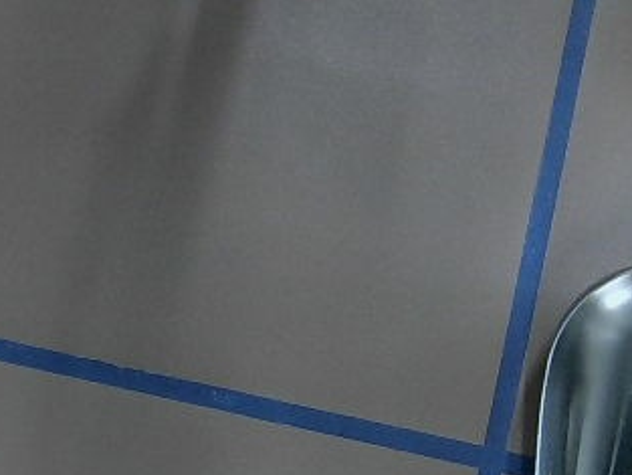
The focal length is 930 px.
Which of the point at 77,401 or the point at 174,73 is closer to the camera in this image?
the point at 77,401

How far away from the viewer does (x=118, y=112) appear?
16.91 inches

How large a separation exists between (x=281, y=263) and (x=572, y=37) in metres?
0.169

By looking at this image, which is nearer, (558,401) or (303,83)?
(558,401)

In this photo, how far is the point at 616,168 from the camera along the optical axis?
439 millimetres

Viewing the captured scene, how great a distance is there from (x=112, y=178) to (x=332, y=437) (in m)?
0.153

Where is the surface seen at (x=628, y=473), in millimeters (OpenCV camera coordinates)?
(127, 97, 387)

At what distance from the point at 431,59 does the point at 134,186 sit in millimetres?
148

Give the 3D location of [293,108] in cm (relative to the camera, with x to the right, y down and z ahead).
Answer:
(-1.1, -5.9, 43.5)

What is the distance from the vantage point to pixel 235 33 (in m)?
0.440

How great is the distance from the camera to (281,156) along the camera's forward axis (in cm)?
43.0

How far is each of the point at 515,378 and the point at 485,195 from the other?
0.084m

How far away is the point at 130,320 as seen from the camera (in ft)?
1.354

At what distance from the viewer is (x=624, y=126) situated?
0.442 m

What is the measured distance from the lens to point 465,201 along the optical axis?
1.416ft

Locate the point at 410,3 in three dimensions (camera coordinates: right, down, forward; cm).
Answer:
(4.3, -10.7, 44.7)

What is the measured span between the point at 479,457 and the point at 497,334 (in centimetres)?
5.5

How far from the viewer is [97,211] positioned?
42.1 centimetres

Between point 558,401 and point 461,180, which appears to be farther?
point 461,180

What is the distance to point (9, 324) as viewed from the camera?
1.341 ft

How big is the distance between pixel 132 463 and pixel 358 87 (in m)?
0.199
